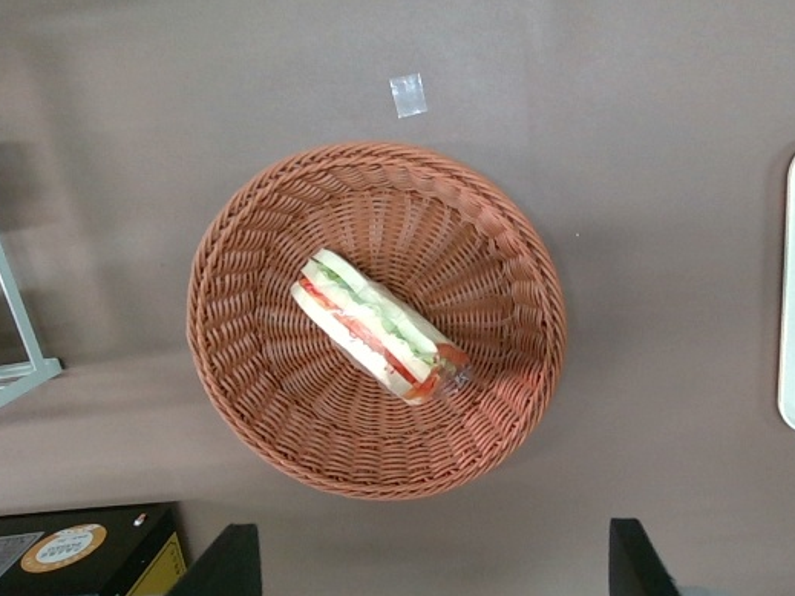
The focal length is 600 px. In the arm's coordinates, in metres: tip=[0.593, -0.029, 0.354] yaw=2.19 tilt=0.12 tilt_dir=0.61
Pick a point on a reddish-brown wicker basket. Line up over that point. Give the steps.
Reddish-brown wicker basket: pixel (425, 225)
Where the gripper would land: (457, 257)
Offset right in the picture ≈ -0.027 m
Offset up in the picture ≈ 0.026 m
Picture right, in the arm's axes = (cos(yaw), sin(yaw)) = (cos(2.19), sin(2.19)) = (-0.580, 0.814)
Picture up, in the arm's axes = (-sin(yaw), cos(yaw)) = (-0.814, -0.580)
Move = offset right × picture right + offset up × picture up = -0.027 × (-0.580, 0.814) + 0.026 × (-0.814, -0.580) = (-0.006, -0.037) m
Target = tip + move = (0.593, -0.029) + (-0.006, -0.037) = (0.587, -0.066) m
Length of the move = √((-0.006)² + (-0.037)²) = 0.037 m
Lined up before the move (within 0.02 m)? 0.037 ≥ 0.02, so no
